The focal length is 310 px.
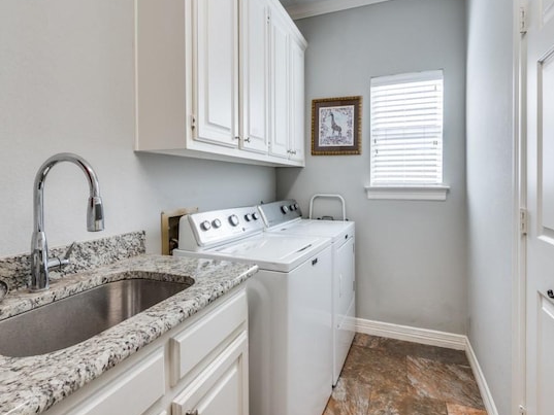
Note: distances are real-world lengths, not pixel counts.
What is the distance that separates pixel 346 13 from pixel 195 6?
5.68 ft

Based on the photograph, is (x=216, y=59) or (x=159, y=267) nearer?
(x=159, y=267)

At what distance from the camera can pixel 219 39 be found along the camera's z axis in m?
1.48

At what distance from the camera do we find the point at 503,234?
1.39m

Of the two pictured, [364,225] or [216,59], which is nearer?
[216,59]

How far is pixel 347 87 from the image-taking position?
259 cm

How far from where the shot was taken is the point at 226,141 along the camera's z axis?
155 cm

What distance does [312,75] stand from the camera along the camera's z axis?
271 cm

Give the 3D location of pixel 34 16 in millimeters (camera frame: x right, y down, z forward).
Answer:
(-790, -626, 1066)

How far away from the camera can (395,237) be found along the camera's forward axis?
2.49 meters

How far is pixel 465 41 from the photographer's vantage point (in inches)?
86.1

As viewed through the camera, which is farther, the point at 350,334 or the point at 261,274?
the point at 350,334

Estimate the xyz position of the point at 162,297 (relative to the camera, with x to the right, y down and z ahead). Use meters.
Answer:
(-0.41, 0.32, 1.18)

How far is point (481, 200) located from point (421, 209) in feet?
2.01

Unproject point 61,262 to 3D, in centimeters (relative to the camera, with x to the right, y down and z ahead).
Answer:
(-69, 18, 107)

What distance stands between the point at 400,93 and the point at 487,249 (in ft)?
4.56

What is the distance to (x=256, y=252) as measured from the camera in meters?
1.52

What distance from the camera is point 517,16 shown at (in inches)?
46.2

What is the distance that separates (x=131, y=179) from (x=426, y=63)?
224 cm

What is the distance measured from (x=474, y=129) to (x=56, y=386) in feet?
7.50

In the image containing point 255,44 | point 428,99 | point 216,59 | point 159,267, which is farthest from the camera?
point 428,99

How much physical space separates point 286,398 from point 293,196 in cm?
176

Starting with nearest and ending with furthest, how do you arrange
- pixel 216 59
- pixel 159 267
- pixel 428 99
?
pixel 159 267 < pixel 216 59 < pixel 428 99
